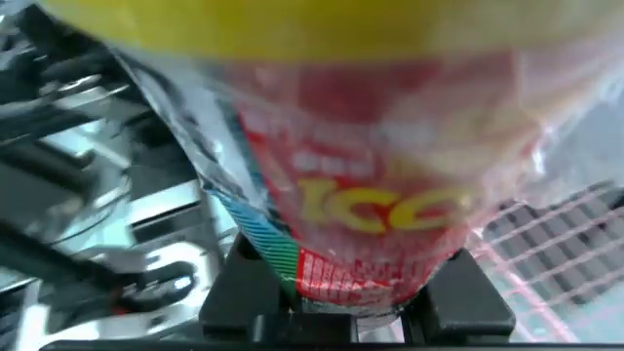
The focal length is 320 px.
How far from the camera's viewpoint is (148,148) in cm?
62.4
